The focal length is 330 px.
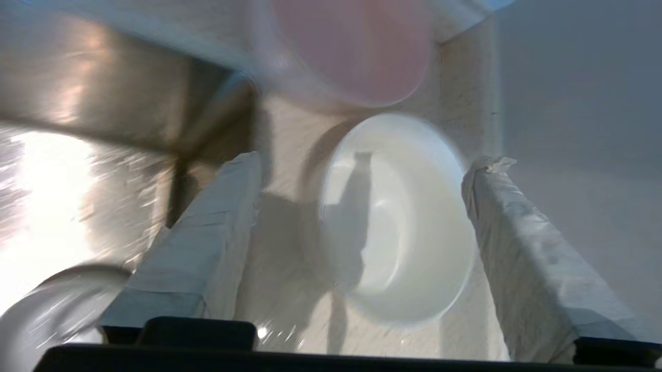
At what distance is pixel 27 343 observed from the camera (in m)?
0.286

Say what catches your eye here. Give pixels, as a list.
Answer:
- pink bowl (357, 46)
- white bowl (397, 216)

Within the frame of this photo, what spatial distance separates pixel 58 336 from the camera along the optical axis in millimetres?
296

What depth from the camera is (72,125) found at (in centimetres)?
31.3

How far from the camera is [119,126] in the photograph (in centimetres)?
31.2
